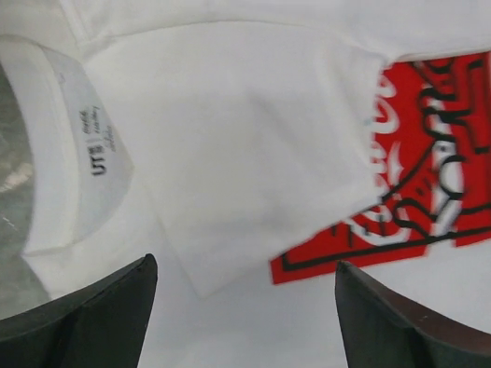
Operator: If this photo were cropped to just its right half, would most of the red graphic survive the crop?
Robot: yes
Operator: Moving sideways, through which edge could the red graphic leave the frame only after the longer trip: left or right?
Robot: left
